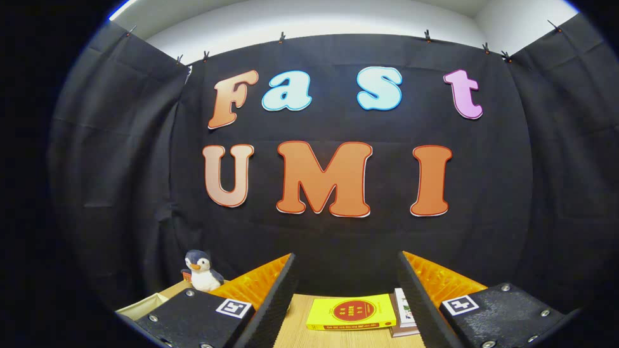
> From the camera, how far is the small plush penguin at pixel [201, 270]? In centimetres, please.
That's 60.3 centimetres.
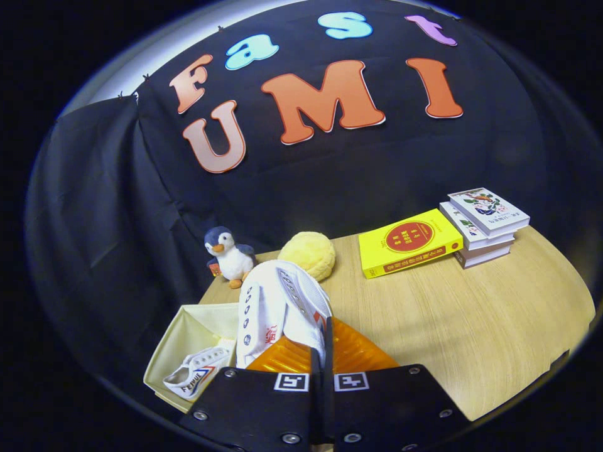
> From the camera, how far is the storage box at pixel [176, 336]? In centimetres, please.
That's 32.6 centimetres.
